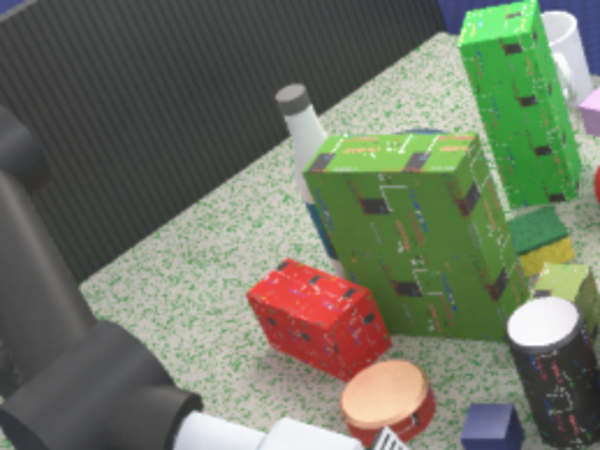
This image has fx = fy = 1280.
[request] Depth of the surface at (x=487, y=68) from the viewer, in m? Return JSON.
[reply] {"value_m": 1.27}
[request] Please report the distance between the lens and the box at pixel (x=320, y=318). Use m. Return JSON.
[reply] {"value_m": 1.21}
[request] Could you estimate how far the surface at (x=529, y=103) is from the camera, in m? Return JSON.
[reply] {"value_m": 1.28}
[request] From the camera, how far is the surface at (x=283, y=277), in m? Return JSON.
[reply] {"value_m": 1.29}
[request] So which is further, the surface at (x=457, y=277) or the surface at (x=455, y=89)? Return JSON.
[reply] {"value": "surface at (x=455, y=89)"}
